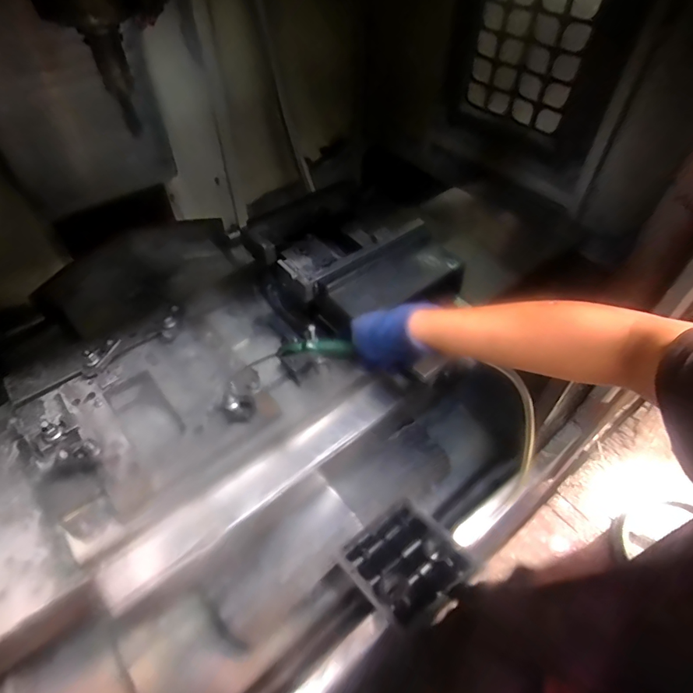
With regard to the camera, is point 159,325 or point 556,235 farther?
point 556,235

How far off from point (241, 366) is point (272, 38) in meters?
1.062

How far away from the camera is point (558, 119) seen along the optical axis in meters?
1.493

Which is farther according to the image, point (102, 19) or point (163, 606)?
point (163, 606)

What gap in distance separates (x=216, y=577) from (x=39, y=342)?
105.7 cm

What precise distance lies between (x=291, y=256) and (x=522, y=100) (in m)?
1.121

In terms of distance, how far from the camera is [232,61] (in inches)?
55.38

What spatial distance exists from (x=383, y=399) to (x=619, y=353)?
64.4 cm

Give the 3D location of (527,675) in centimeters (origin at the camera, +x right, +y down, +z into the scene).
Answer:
(12.9, 23.4, 31.3)

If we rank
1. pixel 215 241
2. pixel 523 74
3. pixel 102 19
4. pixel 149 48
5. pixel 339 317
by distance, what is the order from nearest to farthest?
pixel 102 19, pixel 339 317, pixel 149 48, pixel 523 74, pixel 215 241

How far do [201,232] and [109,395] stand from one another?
40.10 inches

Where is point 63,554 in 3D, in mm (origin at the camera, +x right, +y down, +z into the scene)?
(-483, 354, 751)

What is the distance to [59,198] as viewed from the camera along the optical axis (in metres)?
1.441

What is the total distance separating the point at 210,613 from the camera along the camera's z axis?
100.8 cm

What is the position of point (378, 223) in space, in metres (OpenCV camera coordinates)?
(0.090, -0.341, 1.223)

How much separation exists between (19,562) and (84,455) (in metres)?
0.202

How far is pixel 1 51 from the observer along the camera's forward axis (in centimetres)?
123.6

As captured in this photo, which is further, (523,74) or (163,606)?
(523,74)

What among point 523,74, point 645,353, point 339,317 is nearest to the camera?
point 645,353

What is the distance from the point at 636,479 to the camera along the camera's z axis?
142.7 centimetres

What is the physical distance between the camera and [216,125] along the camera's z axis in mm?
1549

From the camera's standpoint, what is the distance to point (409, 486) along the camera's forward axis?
112.7 cm

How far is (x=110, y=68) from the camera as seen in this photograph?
0.752 meters
